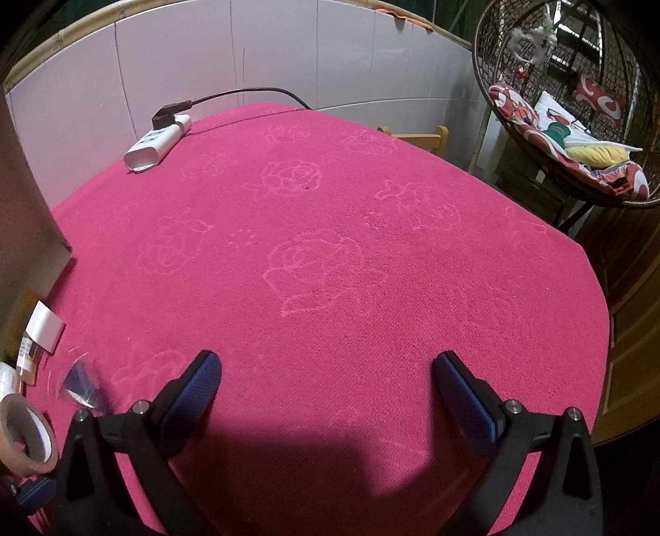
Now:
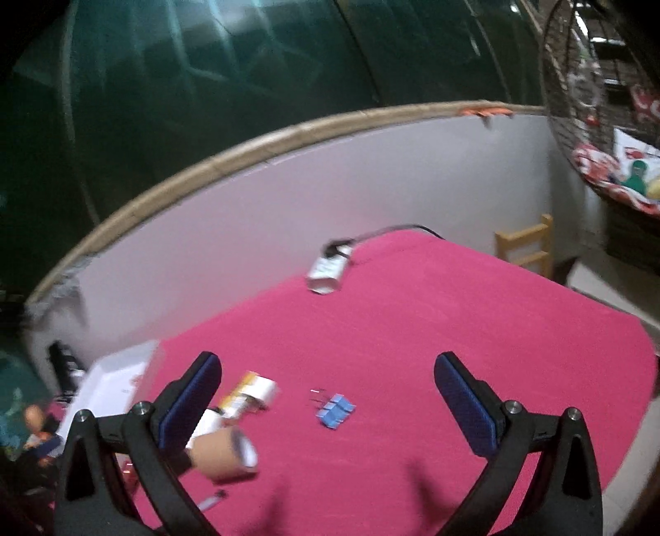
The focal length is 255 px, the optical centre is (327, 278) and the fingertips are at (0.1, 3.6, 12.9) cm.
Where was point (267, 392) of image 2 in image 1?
[41, 329]
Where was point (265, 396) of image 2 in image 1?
[39, 334]
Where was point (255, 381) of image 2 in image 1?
[33, 313]
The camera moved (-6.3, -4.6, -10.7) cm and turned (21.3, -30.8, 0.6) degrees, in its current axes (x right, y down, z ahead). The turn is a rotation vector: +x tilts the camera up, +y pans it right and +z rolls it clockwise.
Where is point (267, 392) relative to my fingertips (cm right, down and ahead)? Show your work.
Same point in image 1: (41, 329)
Lens distortion: too large to triangulate
Depth by eye: about 26.0 cm
Right of the camera: about -6.8 cm
Down from the camera: about 12.9 cm
From the fingertips = (right, down, depth) - fingertips = (-6.8, 12.9, 26.0) - (0.1, 3.6, 12.9) = (-6.9, 9.3, 13.1) cm
Is that point where the fingertips would close? no
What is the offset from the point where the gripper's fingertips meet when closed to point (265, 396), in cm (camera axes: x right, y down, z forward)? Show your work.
Same point in image 1: (39, 334)
Lens distortion: too large to triangulate
Depth by eye: about 25.7 cm
Right of the camera: about -6.9 cm
Down from the camera: about 13.2 cm
From the fingertips = (right, down, depth) - fingertips = (-6.9, 13.2, 25.7) - (0.1, 3.6, 12.9) = (-7.0, 9.6, 12.8) cm
Is that point where the fingertips would close? no
